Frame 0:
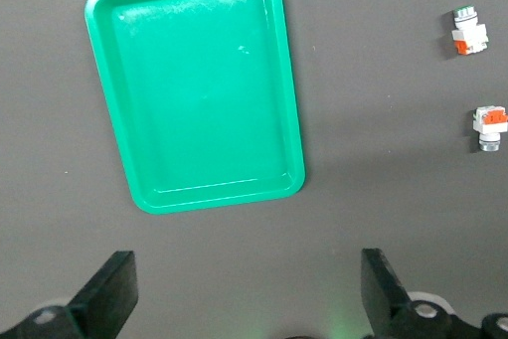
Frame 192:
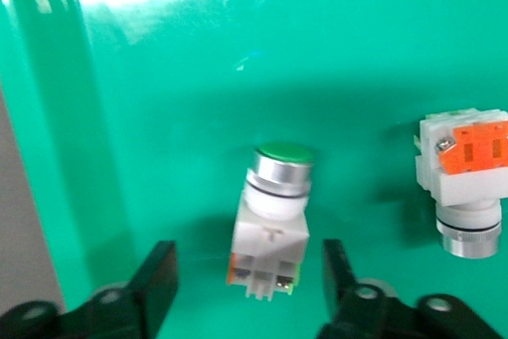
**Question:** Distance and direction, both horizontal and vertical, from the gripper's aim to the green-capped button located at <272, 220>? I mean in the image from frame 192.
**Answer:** 0.009 m to the right and 0.025 m up

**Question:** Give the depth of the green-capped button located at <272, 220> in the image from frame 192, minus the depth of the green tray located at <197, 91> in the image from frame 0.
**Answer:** -0.406 m

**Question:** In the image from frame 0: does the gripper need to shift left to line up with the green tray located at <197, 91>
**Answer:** yep

